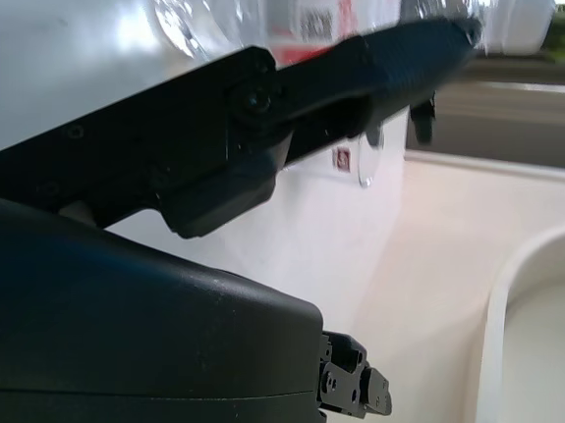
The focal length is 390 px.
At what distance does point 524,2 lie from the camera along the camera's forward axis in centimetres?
13.5

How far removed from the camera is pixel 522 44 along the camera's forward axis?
0.460 ft

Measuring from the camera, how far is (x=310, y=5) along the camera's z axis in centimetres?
15.1

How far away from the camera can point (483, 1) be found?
0.463 feet
